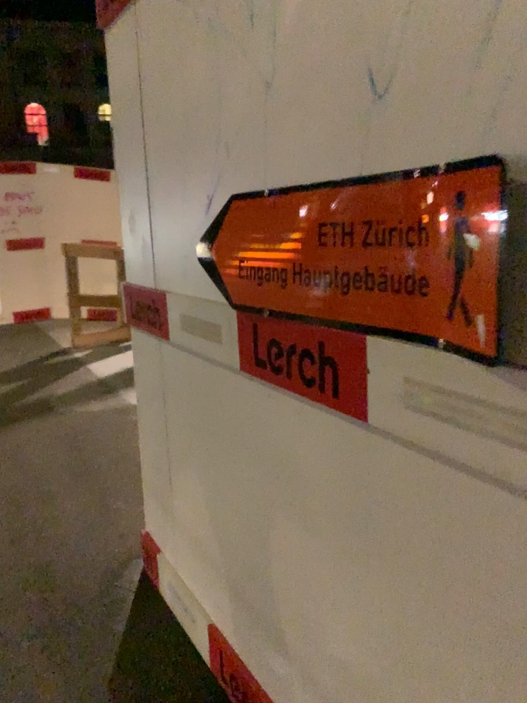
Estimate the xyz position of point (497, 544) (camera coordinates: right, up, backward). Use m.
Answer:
(0.31, -0.26, -0.92)

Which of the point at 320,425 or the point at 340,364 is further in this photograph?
the point at 320,425

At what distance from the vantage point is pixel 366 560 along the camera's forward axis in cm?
123

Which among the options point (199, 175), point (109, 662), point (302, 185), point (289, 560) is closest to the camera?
point (302, 185)

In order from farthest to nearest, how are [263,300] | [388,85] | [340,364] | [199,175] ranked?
1. [199,175]
2. [263,300]
3. [340,364]
4. [388,85]

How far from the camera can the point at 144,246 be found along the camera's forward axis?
206 cm

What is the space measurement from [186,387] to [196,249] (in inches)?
19.4

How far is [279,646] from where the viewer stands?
5.28 ft

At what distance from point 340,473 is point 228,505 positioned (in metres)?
0.60

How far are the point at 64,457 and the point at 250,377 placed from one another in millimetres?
2689

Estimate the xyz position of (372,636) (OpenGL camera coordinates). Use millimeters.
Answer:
(196, -514, -1244)

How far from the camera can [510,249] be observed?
0.82 m

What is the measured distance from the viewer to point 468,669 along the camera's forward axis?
1.01m

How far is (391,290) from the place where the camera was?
1045 millimetres

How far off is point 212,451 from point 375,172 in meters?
1.01

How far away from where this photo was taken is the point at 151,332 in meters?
2.18

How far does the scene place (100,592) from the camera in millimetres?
2495

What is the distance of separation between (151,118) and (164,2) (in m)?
0.31

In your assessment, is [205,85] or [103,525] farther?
[103,525]

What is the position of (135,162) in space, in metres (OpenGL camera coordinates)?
(-0.39, 0.58, -2.09)

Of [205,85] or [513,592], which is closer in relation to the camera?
[513,592]

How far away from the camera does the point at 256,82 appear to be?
4.37 ft

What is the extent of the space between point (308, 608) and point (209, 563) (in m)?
0.58
